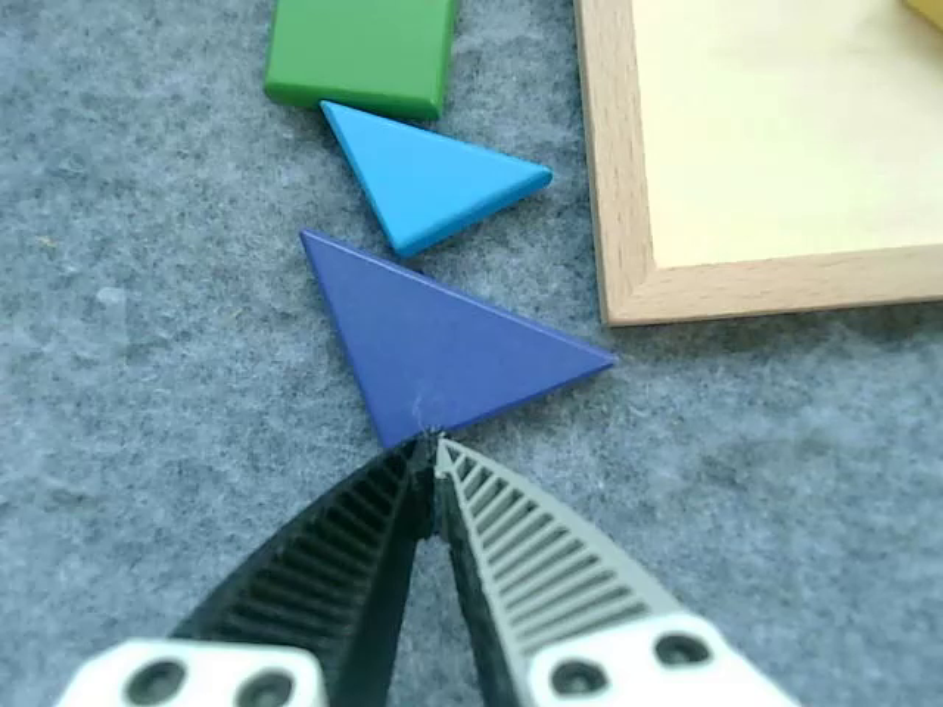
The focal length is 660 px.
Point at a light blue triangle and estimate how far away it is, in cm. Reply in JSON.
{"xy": [430, 184], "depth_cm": 12.7}
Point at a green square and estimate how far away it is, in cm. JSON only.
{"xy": [372, 55], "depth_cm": 12.9}
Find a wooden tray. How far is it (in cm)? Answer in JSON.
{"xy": [763, 133], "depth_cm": 13.0}
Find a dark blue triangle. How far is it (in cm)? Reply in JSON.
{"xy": [444, 360], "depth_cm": 12.4}
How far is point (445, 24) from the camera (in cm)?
12.9
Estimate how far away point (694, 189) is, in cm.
13.0
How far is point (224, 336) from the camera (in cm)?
13.6
